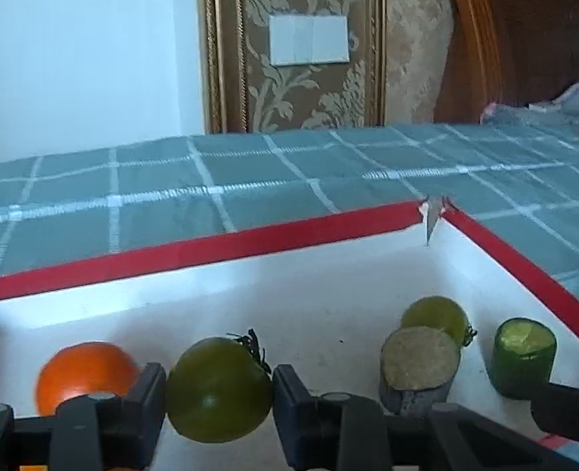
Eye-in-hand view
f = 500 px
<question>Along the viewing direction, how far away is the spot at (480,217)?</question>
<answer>The spot at (480,217) lies at roughly 0.408 meters from the camera.</answer>
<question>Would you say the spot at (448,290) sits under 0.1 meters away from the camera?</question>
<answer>nope</answer>
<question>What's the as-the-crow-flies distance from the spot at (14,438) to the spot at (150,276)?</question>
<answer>Straight-line distance, the spot at (14,438) to the spot at (150,276): 0.193 meters.</answer>
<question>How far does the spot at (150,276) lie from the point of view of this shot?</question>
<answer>The depth of the spot at (150,276) is 0.271 meters.</answer>
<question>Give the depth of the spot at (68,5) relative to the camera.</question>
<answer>The distance between the lens and the spot at (68,5) is 0.669 meters.</answer>
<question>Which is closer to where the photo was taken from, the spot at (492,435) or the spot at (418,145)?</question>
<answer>The spot at (492,435) and the spot at (418,145) differ in depth, and the closer of them is the spot at (492,435).</answer>
